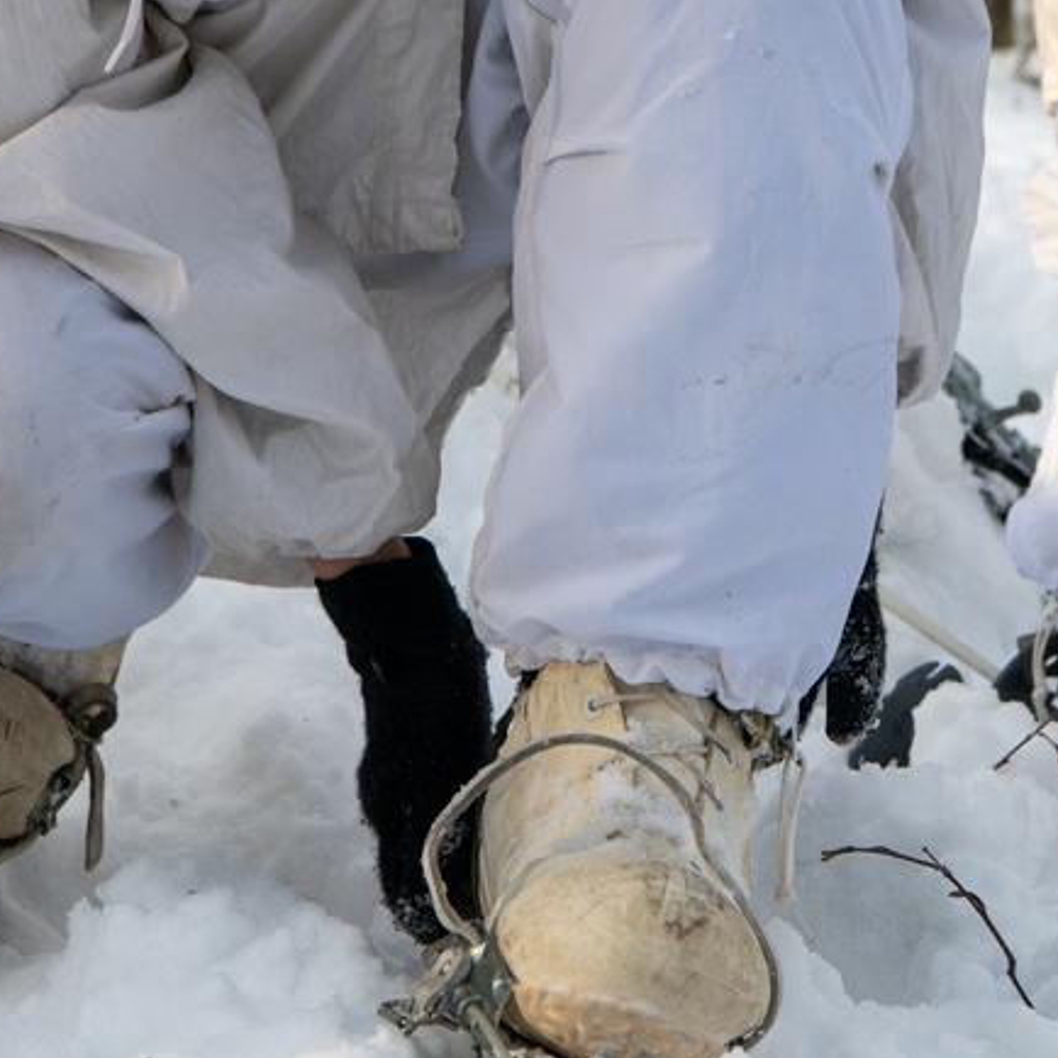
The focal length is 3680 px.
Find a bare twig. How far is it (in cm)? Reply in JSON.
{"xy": [951, 893], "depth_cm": 183.9}
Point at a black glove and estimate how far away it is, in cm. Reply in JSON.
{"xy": [415, 722], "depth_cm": 179.2}
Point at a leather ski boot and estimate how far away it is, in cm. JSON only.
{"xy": [625, 873], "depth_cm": 155.4}
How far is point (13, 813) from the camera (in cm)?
177.3
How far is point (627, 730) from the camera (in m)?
1.614
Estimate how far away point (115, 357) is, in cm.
162.2
